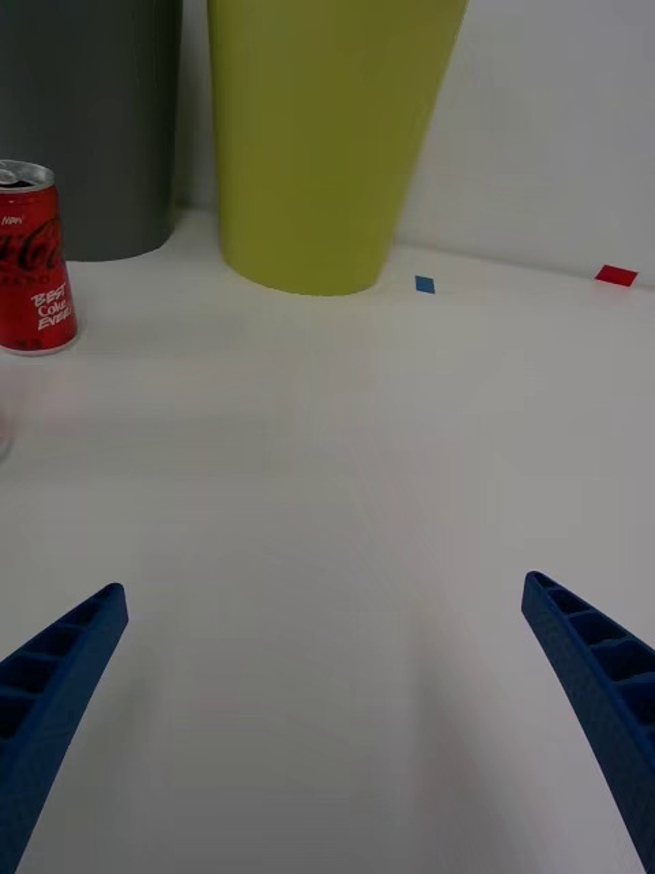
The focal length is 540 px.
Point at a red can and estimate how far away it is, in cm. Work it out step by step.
Position in the image: (33, 258)
Edge pixels: (38, 165), (38, 351)
Size in pixels = 351 - 165 = 186 px
Actual size ≈ 10.9 cm
Distance = focal length * actual size / size in pixels = 540 * 10.9 / 186 = 31.6 cm
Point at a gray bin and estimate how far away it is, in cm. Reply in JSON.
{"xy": [88, 123], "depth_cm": 38.3}
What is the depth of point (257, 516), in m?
0.274
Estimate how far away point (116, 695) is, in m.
0.197
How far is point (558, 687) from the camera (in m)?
0.227
